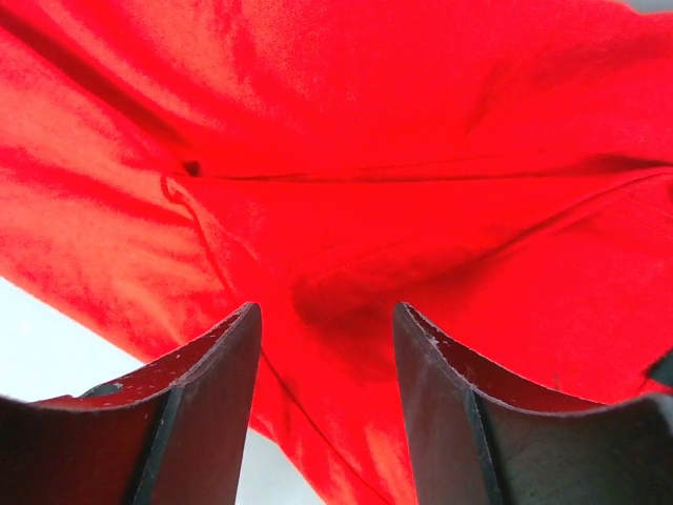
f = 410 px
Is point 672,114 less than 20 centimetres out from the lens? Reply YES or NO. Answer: YES
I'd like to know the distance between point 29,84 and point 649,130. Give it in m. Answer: I'd say 0.222 metres.
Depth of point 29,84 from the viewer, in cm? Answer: Roughly 15.6 centimetres from the viewpoint.
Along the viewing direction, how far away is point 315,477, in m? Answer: That's 0.184 metres.
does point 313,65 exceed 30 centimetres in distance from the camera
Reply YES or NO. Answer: NO
